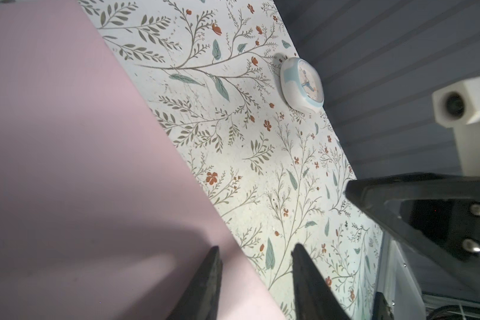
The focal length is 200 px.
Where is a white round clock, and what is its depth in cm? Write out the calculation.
Location: (300, 82)
Edges: (295, 57), (307, 112)
Apparent size = sqrt((307 - 295)^2 + (112 - 57)^2) = 56 px
Actual size: about 9.5 cm
Depth = focal length * actual size / apparent size = 200 * 9.5 / 56 = 33.9 cm
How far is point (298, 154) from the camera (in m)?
0.349
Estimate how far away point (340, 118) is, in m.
0.529
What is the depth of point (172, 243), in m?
0.091
